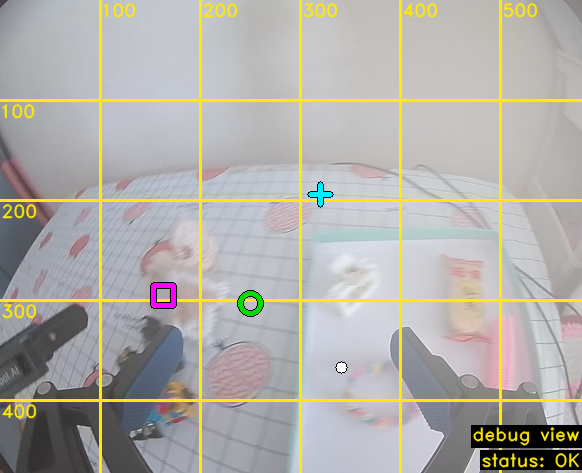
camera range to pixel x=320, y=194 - 359 mm
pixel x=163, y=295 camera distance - 251 mm
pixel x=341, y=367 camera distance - 195 mm
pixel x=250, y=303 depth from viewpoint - 259 mm
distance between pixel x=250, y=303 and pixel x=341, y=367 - 116 mm
